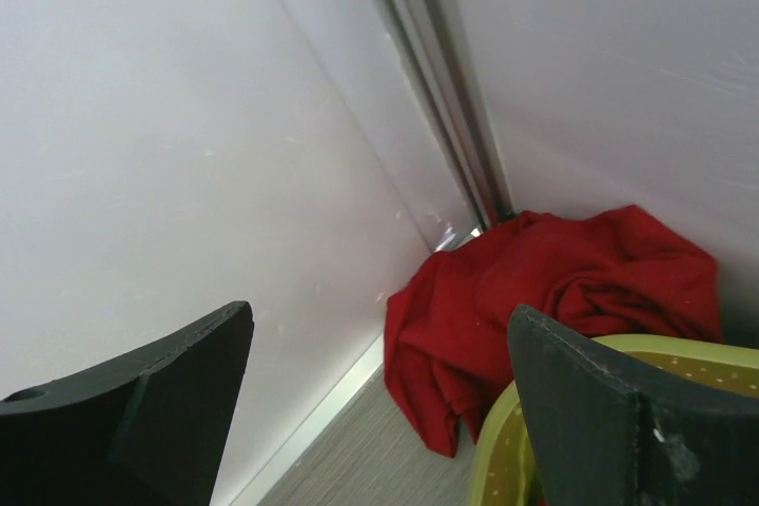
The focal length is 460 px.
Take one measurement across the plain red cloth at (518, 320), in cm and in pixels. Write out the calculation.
Real size ≈ 25.6 cm
Edges: (384, 379), (693, 245)
Size in the image = √((693 − 384)² + (379 − 245)²) = 337 px
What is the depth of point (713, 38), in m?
0.163
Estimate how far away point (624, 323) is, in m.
0.256
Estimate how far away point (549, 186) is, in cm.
34.7
